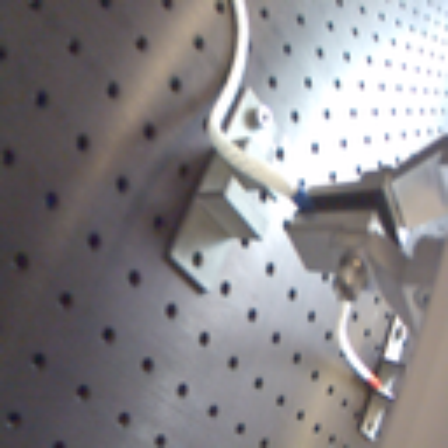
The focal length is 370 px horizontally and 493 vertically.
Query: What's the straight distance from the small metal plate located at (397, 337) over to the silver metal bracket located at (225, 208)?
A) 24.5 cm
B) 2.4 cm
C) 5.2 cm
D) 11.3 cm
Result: A
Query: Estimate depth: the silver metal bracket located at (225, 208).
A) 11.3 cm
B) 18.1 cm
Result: B
